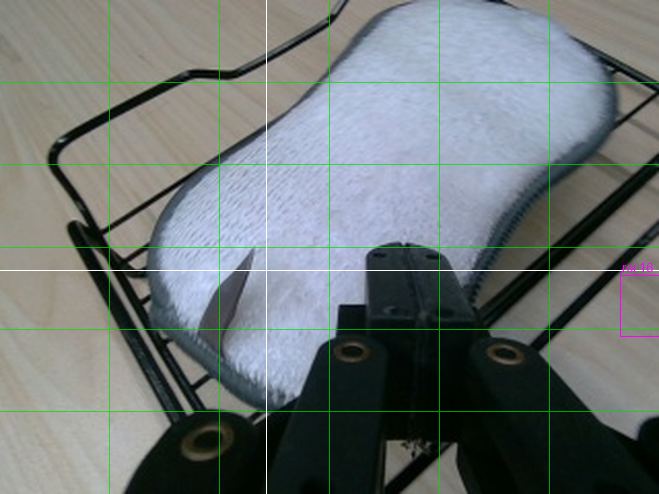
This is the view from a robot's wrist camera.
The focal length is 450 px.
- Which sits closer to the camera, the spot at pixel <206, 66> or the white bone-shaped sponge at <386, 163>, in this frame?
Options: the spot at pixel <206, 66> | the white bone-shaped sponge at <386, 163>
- the white bone-shaped sponge at <386, 163>
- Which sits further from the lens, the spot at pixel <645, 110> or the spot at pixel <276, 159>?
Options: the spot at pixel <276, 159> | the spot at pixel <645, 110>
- the spot at pixel <645, 110>
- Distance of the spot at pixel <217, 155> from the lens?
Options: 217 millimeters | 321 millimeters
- 217 millimeters
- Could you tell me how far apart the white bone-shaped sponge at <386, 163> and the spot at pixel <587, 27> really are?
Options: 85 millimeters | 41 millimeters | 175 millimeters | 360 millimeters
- 175 millimeters
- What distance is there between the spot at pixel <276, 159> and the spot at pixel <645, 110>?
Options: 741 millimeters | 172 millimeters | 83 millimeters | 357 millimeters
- 172 millimeters
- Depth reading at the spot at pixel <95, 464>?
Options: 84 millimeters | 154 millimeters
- 154 millimeters
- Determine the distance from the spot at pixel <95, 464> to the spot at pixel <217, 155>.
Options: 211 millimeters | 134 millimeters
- 134 millimeters
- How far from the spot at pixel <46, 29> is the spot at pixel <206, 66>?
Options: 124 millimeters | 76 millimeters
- 124 millimeters
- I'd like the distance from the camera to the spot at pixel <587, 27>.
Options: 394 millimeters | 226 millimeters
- 226 millimeters
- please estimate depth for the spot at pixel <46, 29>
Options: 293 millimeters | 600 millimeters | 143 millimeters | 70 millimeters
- 293 millimeters
